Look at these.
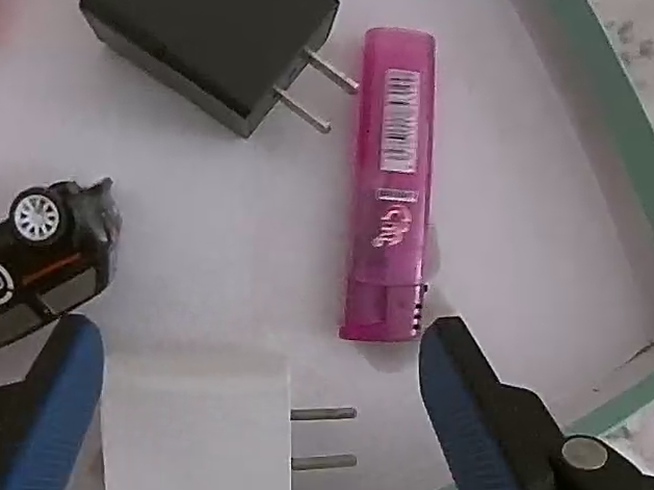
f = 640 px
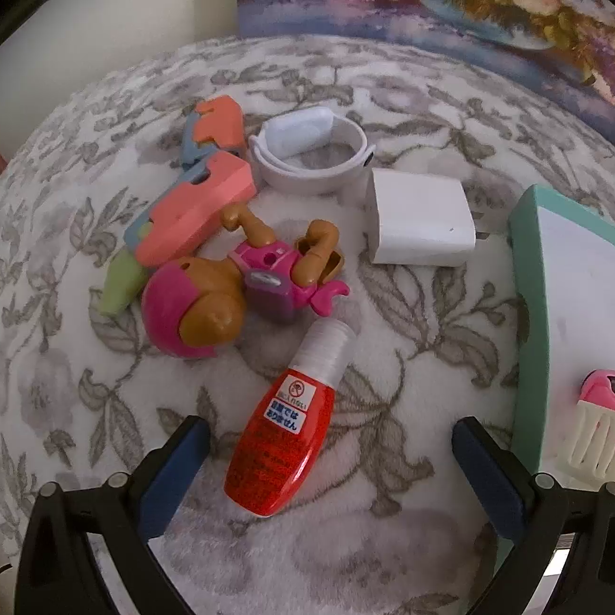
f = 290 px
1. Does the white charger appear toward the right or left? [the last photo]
right
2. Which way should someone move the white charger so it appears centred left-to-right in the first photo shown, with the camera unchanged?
right
